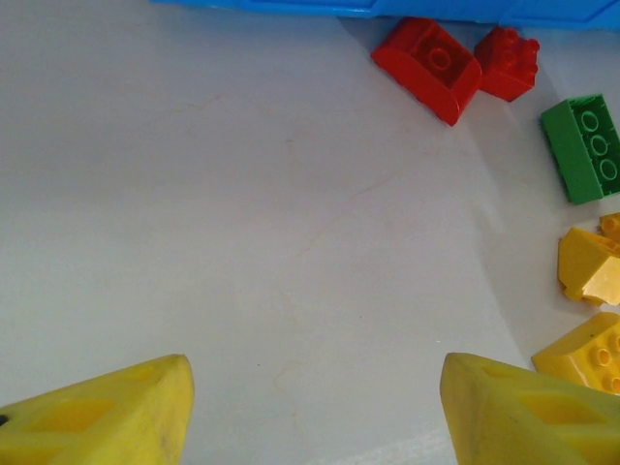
If the green lego at 579,130 and the red lego at 420,55 were both pushed rightward across the camera's view, which of the red lego at 420,55 or the green lego at 579,130 would be in the lead?
Answer: the green lego
If a level laser beam moves upward across the image from its bottom, which of the green lego at 579,130 or the red lego at 420,55 does it cross first?
Answer: the green lego
From the camera's view, to sweep the green lego at 579,130 away from the gripper, do you sweep to the left?
Answer: no
Cropping slivers off the image's lower edge, which object is lost sooner, the green lego at 579,130 or the red lego at 420,55?
Answer: the green lego
